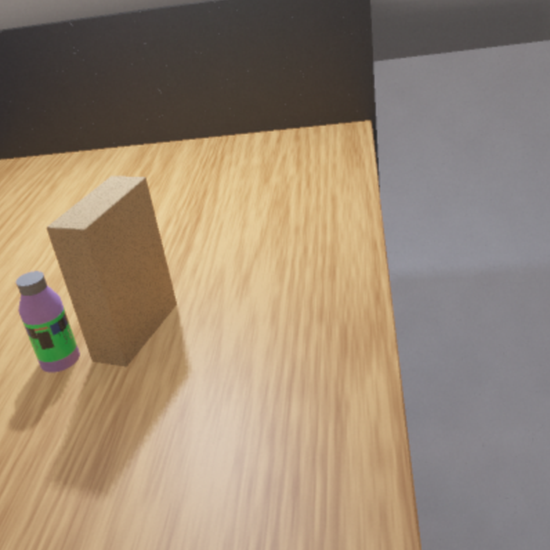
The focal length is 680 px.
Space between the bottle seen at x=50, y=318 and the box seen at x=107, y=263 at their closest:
2.0 cm
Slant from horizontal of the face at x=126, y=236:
90 degrees
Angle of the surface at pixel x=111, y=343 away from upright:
0 degrees
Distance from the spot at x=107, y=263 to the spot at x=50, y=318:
9.5 cm
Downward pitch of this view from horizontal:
31 degrees
